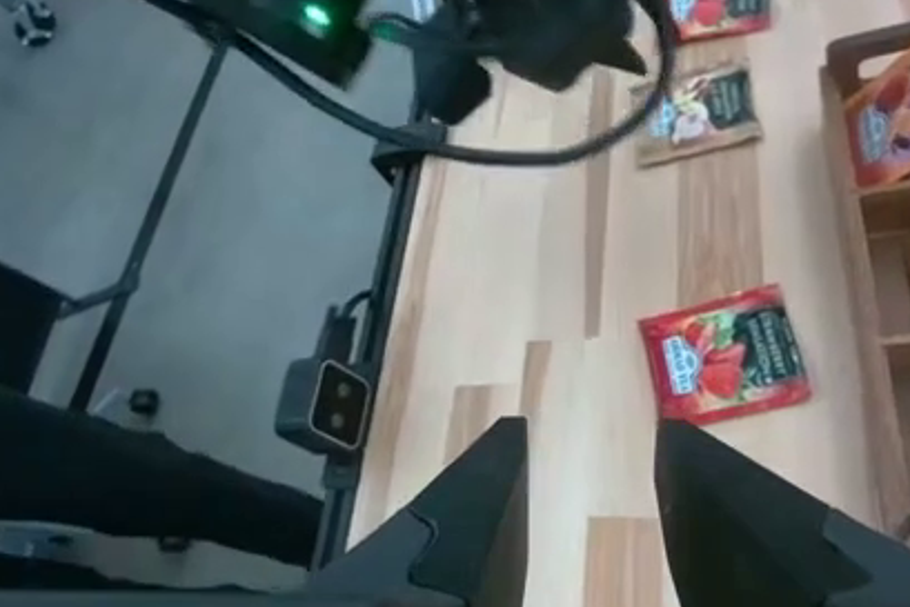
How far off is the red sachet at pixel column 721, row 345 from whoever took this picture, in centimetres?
approximately 37.2 centimetres

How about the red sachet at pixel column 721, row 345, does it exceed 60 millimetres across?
yes

